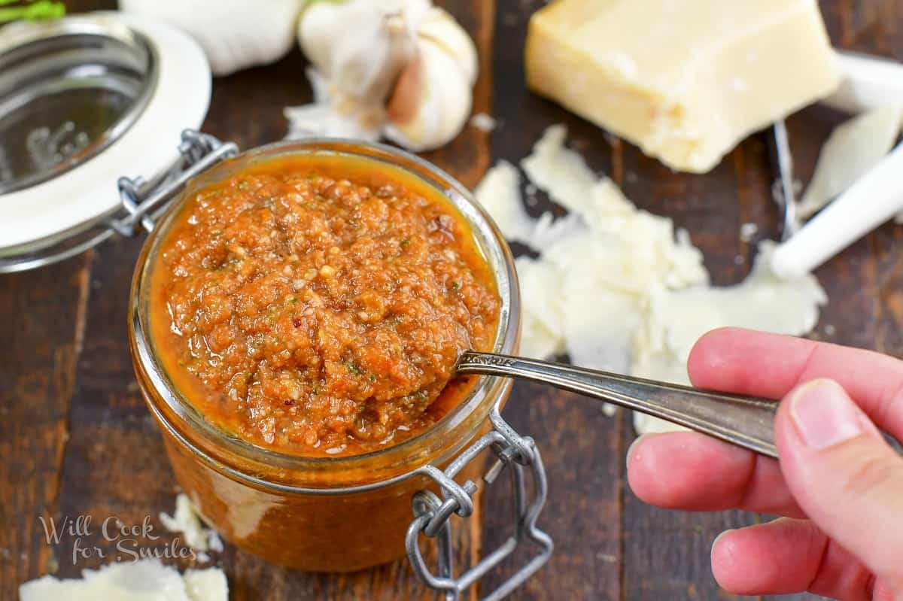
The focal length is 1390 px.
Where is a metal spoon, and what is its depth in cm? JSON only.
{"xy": [646, 397], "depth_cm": 31.1}
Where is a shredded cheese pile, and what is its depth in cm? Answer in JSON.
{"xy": [624, 277], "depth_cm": 44.5}
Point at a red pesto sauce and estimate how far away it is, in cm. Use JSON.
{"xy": [320, 303], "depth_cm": 32.7}
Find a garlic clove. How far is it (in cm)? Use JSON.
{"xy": [429, 100], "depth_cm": 45.0}
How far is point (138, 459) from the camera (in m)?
0.407
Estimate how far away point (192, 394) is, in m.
0.329
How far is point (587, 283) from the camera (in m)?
0.443
